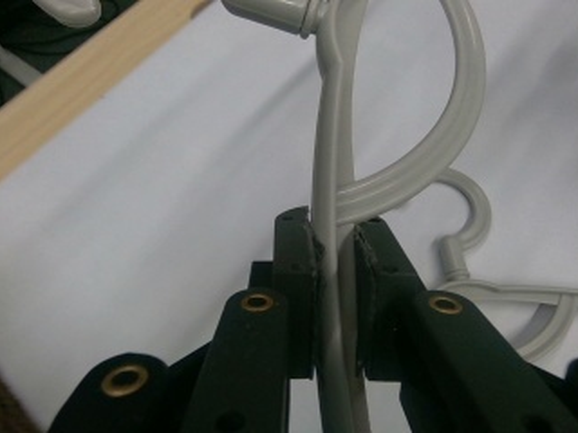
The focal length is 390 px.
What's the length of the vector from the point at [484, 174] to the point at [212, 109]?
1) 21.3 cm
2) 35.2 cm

1

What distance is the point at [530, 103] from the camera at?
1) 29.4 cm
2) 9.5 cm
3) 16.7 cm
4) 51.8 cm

1

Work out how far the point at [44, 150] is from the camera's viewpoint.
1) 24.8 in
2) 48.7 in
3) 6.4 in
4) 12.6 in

4

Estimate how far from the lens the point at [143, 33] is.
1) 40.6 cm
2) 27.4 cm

1

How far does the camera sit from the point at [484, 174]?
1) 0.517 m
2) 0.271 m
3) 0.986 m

2

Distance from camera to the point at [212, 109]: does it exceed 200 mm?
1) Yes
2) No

1

